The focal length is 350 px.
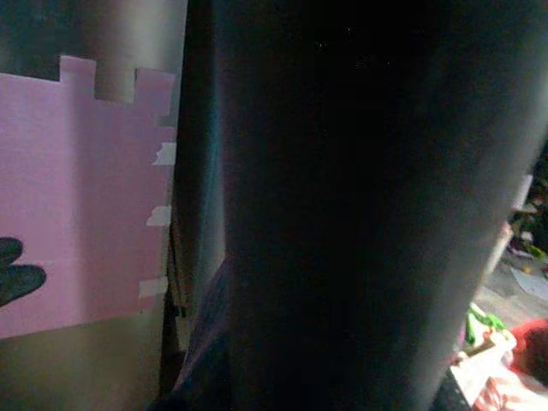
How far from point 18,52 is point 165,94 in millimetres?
152

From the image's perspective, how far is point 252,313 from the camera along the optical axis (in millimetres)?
64

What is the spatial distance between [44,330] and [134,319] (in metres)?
0.12

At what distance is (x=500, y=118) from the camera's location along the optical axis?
0.06 metres

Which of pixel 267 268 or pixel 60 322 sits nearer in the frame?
pixel 267 268

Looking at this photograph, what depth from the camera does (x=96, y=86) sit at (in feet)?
1.32

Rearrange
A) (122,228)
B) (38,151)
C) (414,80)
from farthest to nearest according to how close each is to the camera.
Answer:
(122,228), (38,151), (414,80)

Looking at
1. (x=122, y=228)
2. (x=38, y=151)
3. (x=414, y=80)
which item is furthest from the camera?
(x=122, y=228)

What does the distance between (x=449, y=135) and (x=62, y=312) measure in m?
0.59

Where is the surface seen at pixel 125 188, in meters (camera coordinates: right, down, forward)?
(-0.199, -0.016, 0.470)

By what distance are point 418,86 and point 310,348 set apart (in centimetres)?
4.7

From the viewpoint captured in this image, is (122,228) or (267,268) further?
(122,228)

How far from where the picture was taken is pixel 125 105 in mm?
427

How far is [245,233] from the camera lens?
61 mm

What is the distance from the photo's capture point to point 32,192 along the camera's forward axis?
1.381 ft

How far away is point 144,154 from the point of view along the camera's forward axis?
18.19 inches

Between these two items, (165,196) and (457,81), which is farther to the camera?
(165,196)

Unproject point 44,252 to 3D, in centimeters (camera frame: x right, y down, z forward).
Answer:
(-30.0, 6.8, 45.7)

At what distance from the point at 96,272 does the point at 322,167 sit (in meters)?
0.53

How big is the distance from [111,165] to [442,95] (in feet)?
1.51

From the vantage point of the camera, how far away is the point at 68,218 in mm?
453

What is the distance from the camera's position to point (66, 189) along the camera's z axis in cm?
43.7

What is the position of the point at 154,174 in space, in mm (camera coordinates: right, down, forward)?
(-163, -36, 480)
